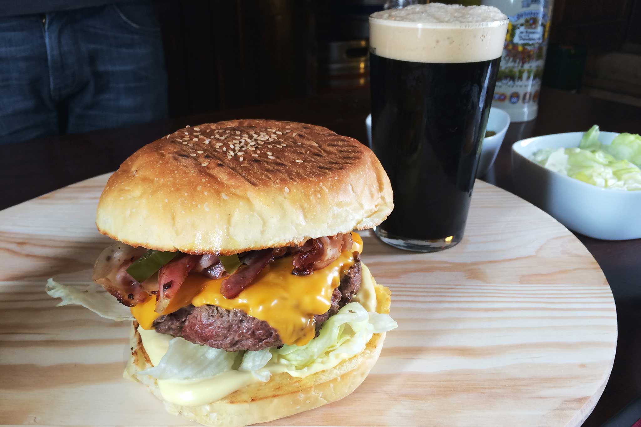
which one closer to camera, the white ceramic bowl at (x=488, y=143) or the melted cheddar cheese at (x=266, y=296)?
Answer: The melted cheddar cheese
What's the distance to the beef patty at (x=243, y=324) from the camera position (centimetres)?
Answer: ~28.1 cm
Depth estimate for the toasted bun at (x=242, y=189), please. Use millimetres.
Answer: ~269 mm
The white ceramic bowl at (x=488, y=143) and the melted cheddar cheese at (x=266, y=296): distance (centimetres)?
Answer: ~24.1 cm
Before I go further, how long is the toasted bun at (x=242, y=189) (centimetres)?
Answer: ~11.7 cm
